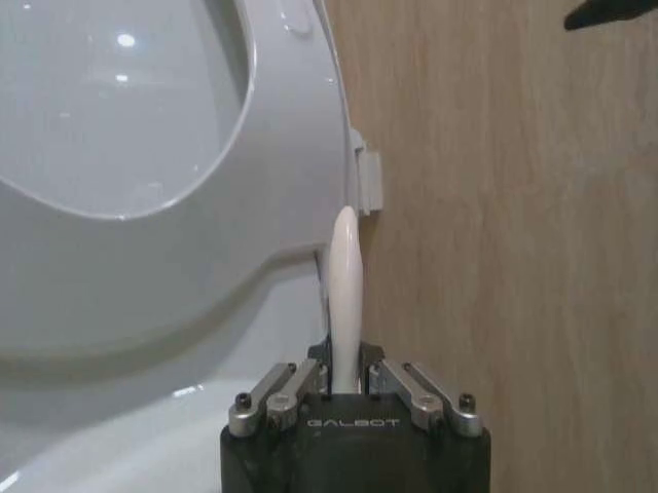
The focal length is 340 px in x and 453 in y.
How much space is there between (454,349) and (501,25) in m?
0.394

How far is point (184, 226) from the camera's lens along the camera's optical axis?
9.22 inches

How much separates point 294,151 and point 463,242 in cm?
37.3

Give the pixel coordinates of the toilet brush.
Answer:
[344, 298]

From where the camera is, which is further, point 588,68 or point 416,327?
point 416,327

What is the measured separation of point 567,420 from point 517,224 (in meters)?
0.227

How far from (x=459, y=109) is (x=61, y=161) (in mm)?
510

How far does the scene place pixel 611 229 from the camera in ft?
1.390

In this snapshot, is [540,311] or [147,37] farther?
[540,311]

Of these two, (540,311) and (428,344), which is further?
(428,344)

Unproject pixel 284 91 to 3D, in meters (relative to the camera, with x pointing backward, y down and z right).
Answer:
(-0.275, -0.099, -0.037)

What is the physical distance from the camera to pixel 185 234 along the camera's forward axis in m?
0.235

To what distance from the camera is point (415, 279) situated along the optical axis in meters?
0.632

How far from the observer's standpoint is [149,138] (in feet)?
0.892

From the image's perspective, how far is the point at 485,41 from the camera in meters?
0.495

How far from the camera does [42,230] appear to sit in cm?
18.6

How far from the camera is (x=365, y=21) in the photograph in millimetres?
680

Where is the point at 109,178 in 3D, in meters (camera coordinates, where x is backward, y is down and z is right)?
(-0.251, -0.042, -0.165)
